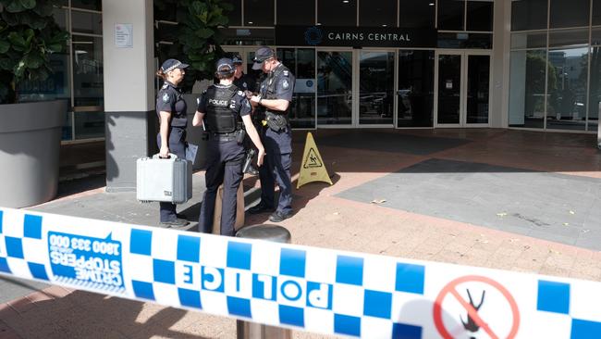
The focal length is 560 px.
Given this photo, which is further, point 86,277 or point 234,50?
point 234,50

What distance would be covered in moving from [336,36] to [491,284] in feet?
48.2

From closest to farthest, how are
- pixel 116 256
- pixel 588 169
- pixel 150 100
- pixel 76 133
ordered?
pixel 116 256
pixel 150 100
pixel 588 169
pixel 76 133

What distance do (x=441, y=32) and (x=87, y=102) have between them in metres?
10.3

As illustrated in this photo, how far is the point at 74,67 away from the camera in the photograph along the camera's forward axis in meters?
12.9

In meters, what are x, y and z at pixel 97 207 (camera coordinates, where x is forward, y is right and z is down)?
(6.93, -2.50, 0.46)

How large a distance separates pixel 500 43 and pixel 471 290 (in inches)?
640

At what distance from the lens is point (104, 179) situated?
8648 millimetres

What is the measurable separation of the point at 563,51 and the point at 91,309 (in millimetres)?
15639

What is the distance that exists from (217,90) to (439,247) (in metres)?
2.67

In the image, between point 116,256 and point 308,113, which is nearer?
point 116,256

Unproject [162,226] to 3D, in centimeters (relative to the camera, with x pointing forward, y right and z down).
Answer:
(611, -150, 62)

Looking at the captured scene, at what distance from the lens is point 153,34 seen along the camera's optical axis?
793 centimetres

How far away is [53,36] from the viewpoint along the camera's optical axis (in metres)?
6.87

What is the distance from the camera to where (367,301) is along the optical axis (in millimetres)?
2346

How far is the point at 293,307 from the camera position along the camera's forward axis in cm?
245

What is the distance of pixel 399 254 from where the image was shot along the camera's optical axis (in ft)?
17.7

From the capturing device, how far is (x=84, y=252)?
2.79m

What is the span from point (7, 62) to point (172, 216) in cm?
262

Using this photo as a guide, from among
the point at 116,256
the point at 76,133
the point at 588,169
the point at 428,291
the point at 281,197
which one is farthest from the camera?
the point at 76,133

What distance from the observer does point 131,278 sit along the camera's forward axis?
2730 mm

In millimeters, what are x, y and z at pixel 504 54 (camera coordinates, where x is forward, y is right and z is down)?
(16922, 6139, -3466)
